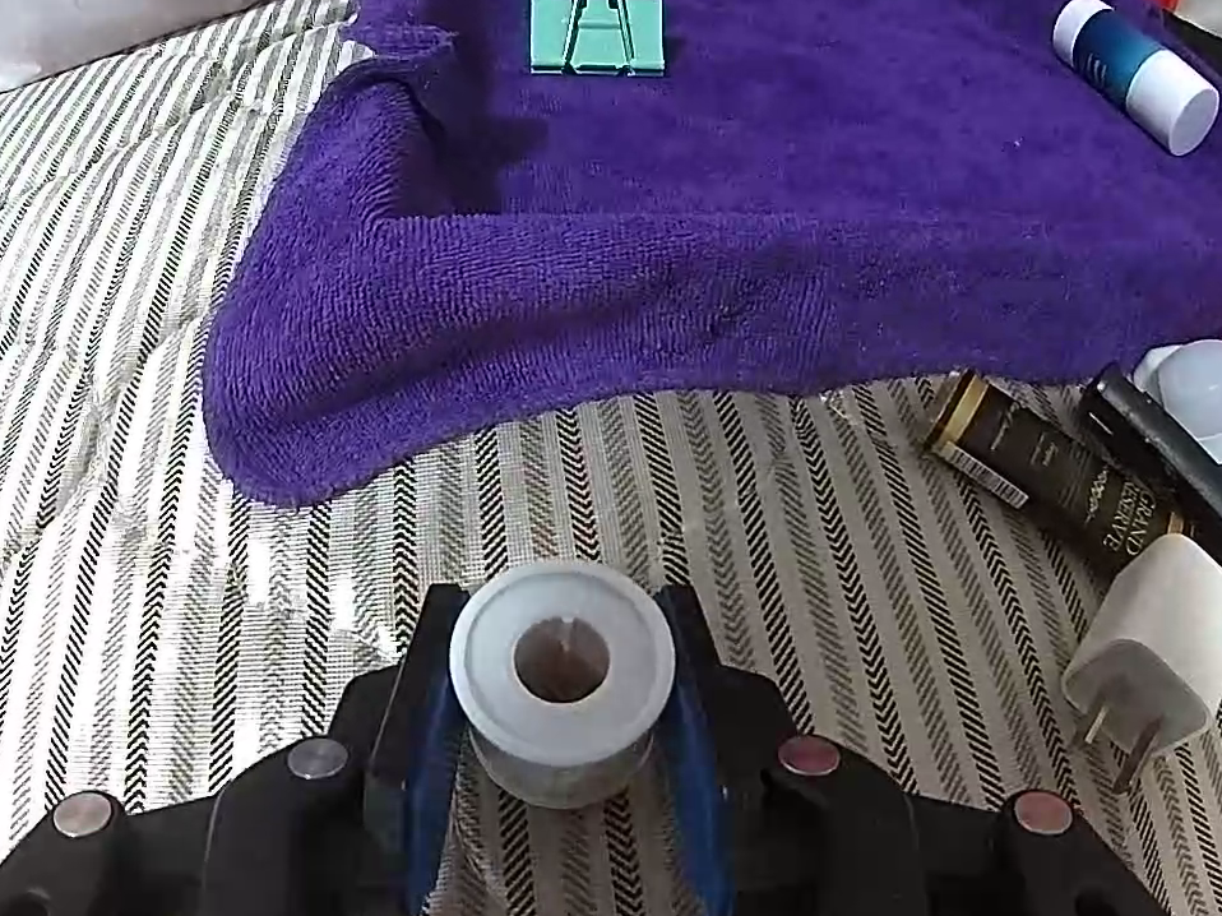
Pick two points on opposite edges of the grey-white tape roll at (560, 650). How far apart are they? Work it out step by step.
Real span ≈ 2.7 cm
Edge pixels: (451, 641), (657, 719)
Span in pixels = sqrt((657 - 451)^2 + (719 - 641)^2) = 220 px
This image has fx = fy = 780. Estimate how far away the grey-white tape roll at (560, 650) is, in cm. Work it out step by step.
Distance from the camera = focal length * real span / span in pixels = 780 * 2.7 / 220 = 9.6 cm
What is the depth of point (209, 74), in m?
0.24
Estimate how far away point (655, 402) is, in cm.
15.5
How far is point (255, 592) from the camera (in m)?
0.13
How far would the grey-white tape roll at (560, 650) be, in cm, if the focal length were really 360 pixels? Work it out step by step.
Distance from the camera = focal length * real span / span in pixels = 360 * 2.7 / 220 = 4.4 cm
